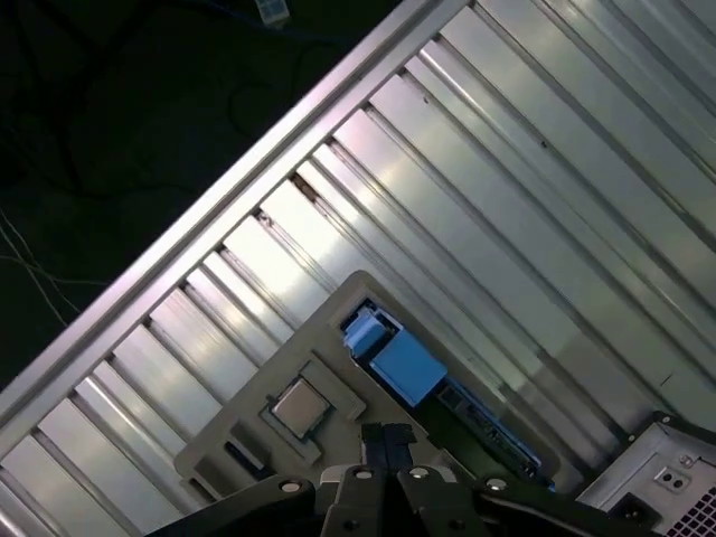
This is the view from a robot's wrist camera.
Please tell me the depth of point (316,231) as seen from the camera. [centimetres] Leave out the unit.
34.7
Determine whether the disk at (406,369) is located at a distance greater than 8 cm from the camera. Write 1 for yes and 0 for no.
1
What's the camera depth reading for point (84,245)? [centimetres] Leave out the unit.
116.8
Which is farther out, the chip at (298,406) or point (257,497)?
chip at (298,406)
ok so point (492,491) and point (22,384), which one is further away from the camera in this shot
point (22,384)
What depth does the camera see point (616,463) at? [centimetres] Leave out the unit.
33.4
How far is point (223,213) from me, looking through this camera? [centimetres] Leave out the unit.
35.3
